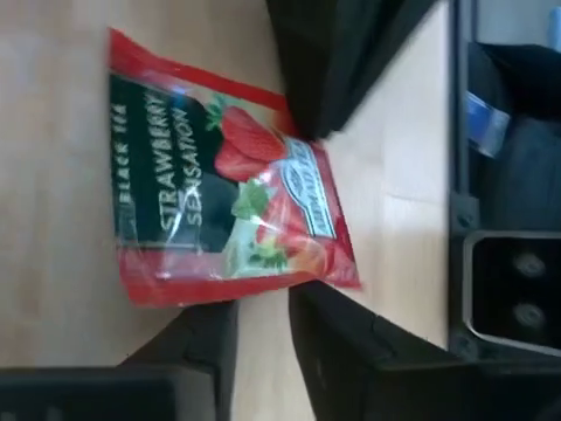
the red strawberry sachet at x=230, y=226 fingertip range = 1.2 inches.
